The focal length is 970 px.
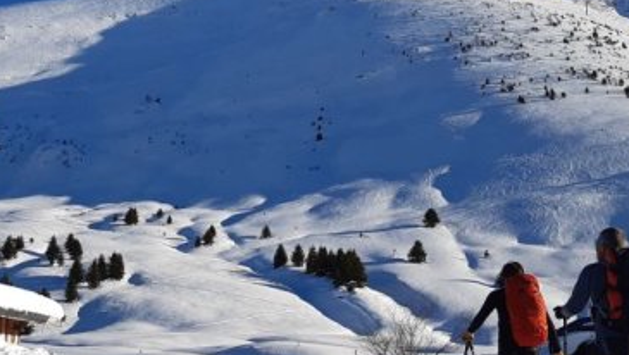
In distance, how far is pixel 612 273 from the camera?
7.69 metres

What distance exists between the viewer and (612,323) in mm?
7651

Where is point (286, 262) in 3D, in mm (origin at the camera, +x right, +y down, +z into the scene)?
(-1090, 3316, 38099)

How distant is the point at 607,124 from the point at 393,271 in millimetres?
23742

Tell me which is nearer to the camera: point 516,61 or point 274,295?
point 274,295

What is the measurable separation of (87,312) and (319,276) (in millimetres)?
9012

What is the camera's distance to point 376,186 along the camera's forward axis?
50544mm

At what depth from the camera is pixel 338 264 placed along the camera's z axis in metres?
35.5

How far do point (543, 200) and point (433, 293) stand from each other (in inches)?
544

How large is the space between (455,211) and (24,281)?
20.9 m

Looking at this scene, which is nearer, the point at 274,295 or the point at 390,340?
the point at 390,340

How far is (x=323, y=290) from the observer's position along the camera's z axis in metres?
34.6

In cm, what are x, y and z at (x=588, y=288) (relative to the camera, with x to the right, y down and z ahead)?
(203, 85, 782)

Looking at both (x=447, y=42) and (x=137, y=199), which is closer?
(x=137, y=199)

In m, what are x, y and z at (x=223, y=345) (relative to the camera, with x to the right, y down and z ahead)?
(-2.53, 4.70, 27.06)

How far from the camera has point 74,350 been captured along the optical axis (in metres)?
23.9

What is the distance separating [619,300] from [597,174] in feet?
139

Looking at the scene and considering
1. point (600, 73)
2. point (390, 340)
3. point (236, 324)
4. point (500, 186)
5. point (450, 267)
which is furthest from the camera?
point (600, 73)

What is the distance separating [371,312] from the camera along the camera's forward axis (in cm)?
3219

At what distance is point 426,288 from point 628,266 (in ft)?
87.7

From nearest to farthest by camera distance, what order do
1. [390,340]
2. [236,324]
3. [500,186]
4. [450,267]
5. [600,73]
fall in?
[390,340], [236,324], [450,267], [500,186], [600,73]

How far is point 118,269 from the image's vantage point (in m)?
34.3

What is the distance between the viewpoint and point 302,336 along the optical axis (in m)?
28.6
